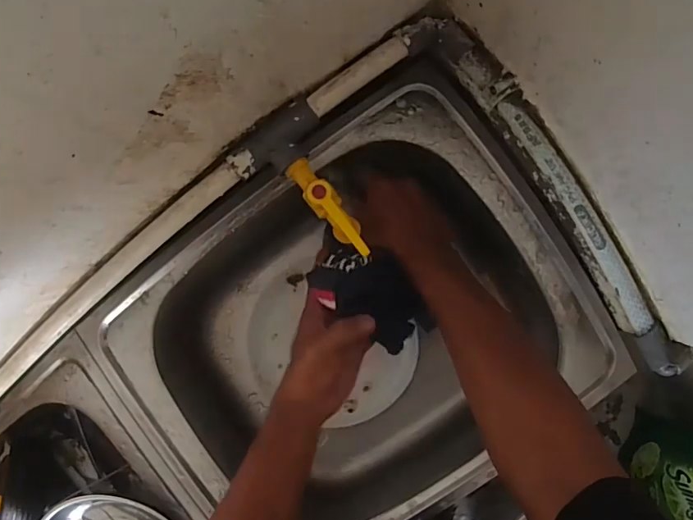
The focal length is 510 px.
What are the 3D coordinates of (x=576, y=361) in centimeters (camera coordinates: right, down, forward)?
(25.3, 10.0, 50.1)

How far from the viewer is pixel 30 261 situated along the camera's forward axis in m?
0.332

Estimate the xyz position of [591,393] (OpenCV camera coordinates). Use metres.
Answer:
(0.270, 0.133, 0.488)

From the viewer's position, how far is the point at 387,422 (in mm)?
647

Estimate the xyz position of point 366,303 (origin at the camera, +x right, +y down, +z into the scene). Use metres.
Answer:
(0.019, 0.040, 0.462)

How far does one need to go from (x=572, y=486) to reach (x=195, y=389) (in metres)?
0.439

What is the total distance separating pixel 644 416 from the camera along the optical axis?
572 millimetres

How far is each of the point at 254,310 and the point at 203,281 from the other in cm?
7.9

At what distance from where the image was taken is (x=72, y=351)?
523 mm

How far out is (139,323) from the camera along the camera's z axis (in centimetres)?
52.6

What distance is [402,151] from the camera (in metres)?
0.618

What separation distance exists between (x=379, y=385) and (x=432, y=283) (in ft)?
0.803

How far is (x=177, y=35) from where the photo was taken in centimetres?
25.7

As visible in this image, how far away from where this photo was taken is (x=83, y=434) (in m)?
0.601

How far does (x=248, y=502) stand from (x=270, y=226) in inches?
15.45

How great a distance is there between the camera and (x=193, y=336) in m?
0.599
